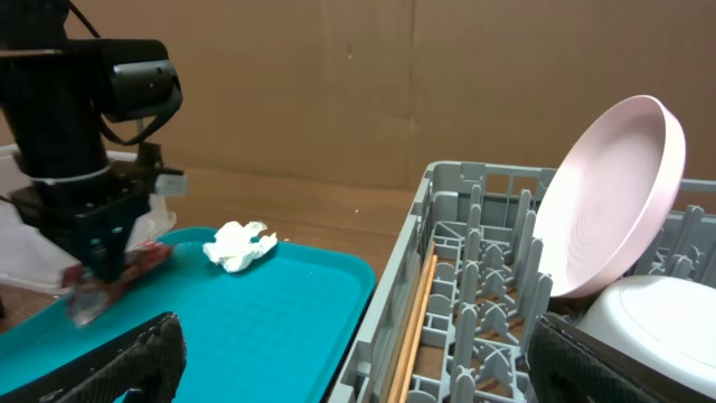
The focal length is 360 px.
Q1. How far off is the surface at (474, 272) from whoever took this picture?
A: 23.4 cm
B: 35.3 cm
C: 80.6 cm
D: 53.4 cm
A1. B

Q2. How far off is the surface at (59, 290) from whoever took this picture?
A: 39.5 cm
B: 20.7 cm
A2. A

Q3. How far off is the surface at (38, 320) from whoever took this picture?
A: 35.0 cm
B: 55.8 cm
A3. A

Q4. How far off is the surface at (76, 307) from whoever took this picture?
A: 36.4 cm
B: 18.1 cm
A4. A

Q5. How far off is the surface at (662, 350) from whoever took this picture?
A: 19.8 cm
B: 9.2 cm
A5. A

